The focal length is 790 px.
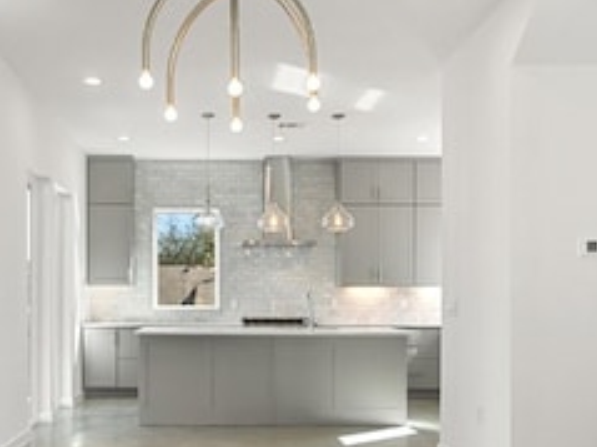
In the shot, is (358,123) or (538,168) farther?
(358,123)

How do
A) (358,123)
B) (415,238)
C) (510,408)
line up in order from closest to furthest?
(510,408)
(358,123)
(415,238)

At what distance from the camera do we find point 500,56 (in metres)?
5.12

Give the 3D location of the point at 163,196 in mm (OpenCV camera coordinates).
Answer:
(-1735, -325, 10237)

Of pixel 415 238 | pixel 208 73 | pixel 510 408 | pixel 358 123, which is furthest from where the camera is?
pixel 415 238

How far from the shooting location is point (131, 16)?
17.3 ft

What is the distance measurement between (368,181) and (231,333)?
3.25 m

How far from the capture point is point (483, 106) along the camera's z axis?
542 centimetres

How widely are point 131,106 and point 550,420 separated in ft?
15.8

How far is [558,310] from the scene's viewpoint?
4.83m

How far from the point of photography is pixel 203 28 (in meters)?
5.49

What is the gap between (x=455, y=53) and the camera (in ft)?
19.7

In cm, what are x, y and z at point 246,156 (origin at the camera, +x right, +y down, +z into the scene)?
(-67, -82, 1013)

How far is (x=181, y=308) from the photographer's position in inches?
398

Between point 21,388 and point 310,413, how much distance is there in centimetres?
278

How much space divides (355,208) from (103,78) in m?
4.16

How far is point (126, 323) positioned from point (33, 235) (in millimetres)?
2422

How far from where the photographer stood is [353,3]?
511 centimetres

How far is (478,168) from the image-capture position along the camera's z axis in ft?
17.9

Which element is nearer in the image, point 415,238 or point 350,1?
point 350,1

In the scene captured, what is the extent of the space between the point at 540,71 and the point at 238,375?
13.6 feet

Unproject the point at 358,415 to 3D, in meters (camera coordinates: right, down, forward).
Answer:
(0.59, 1.91, 7.71)

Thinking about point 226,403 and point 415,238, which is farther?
point 415,238
